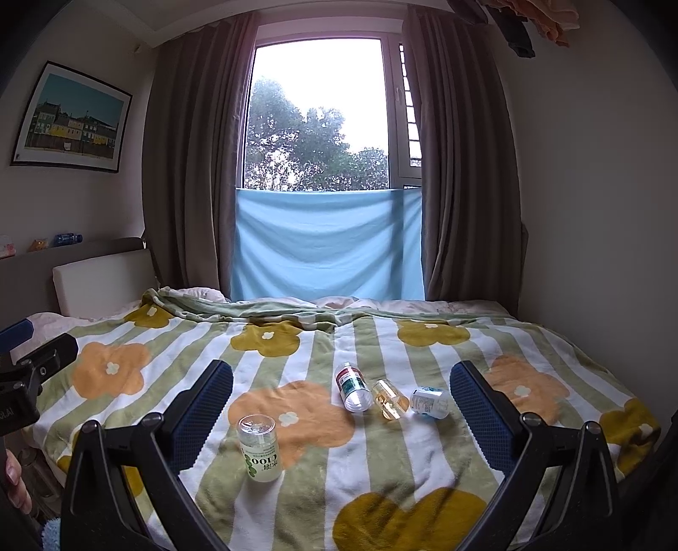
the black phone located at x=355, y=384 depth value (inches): Can't see any black phone
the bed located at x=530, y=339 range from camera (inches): 25.2
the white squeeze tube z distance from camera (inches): Not in this picture
